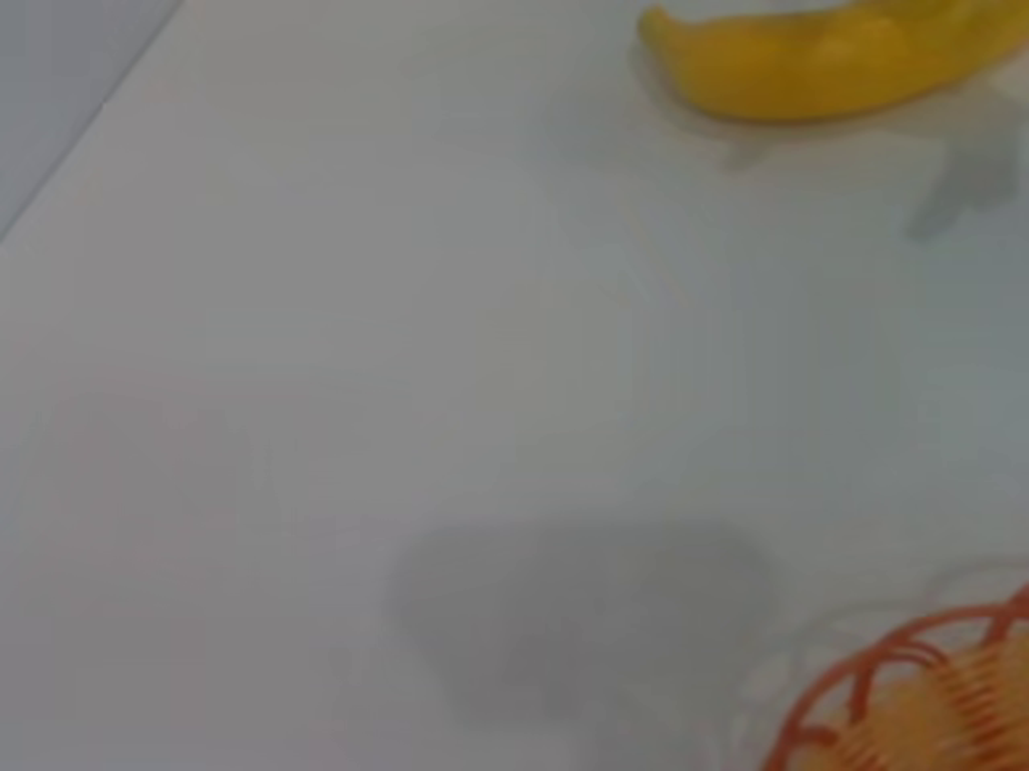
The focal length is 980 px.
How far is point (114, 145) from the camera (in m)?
0.448
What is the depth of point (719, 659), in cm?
26.7
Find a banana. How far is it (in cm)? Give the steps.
Location: (856, 57)
Endpoints: (661, 66), (1006, 55)
Span in the image = sqrt((1006 - 661)^2 + (66 - 55)^2) = 345 px
Physical span ≈ 12.8 cm
Depth = focal length * physical span / span in the image = 980 * 12.8 / 345 = 36.4 cm
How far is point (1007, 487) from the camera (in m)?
0.280
